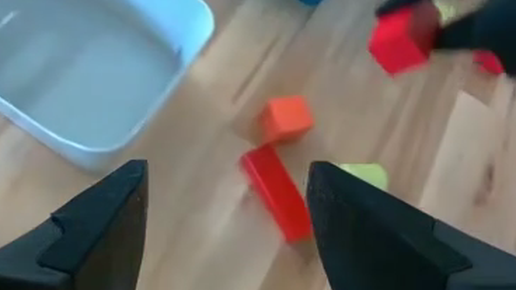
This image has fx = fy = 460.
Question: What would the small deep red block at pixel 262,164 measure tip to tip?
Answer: 7.5 centimetres

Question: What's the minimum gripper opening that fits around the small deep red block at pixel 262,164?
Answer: 2.8 centimetres

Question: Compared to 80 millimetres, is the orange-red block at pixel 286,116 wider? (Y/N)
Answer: N

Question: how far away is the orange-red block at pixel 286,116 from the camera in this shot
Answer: 35.8 centimetres

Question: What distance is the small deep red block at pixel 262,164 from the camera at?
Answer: 35.5 centimetres

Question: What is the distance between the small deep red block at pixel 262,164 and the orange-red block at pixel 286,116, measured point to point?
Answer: 4.2 centimetres

